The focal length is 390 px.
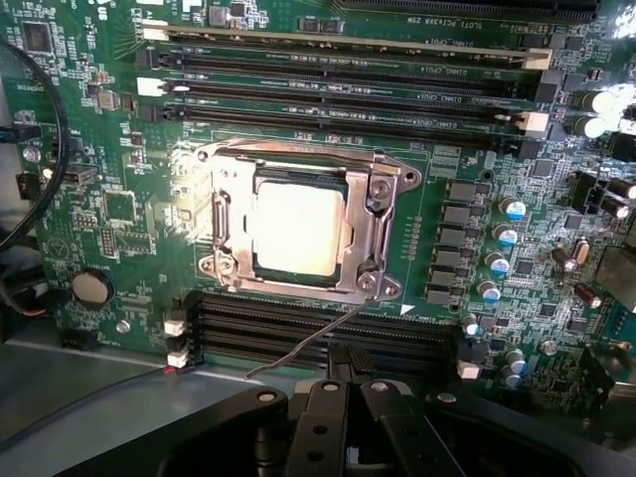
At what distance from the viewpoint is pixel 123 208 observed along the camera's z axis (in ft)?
0.65

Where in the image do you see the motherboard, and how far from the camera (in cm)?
(120, 198), 19.6 cm

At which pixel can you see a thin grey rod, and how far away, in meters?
(299, 349), 0.212 meters

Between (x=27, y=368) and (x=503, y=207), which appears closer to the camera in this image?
(x=503, y=207)

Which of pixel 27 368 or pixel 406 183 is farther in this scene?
pixel 27 368

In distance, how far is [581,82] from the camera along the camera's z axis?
151 millimetres

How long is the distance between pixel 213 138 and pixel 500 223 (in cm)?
13.6

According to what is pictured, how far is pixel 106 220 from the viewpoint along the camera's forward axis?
20.2 centimetres

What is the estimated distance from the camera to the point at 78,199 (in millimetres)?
199

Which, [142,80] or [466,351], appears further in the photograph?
[466,351]

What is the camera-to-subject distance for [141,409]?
195mm

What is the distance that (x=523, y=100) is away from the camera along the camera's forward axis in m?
0.15

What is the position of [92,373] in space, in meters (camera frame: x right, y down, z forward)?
(-0.125, 0.072, 0.215)

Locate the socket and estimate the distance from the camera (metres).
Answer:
(384, 234), 0.179 metres

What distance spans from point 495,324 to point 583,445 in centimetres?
12.2

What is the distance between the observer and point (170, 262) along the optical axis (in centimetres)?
20.7

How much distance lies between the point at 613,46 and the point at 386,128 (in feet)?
0.29

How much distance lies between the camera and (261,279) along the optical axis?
0.20m

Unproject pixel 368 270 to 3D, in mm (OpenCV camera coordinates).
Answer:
(24, 13, 189)

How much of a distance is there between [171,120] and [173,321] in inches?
3.87
